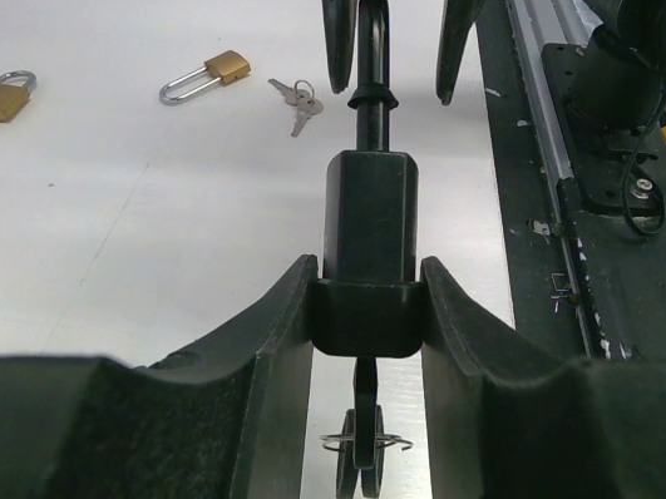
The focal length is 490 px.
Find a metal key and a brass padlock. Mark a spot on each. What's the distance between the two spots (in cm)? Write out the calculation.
Metal key: pixel (309, 107), depth: about 37.8 cm
Brass padlock: pixel (225, 67), depth: about 39.5 cm
Difference in the image plane: about 8.0 cm
Depth difference = 39.5 - 37.8 = 1.7 cm
Straight-line distance = sqrt(difference in the image plane^2 + depth difference^2) = sqrt(8.0^2 + 1.7^2) = 8.2 cm
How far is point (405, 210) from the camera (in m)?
0.116
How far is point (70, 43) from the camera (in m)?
0.433
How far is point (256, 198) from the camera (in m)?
0.314
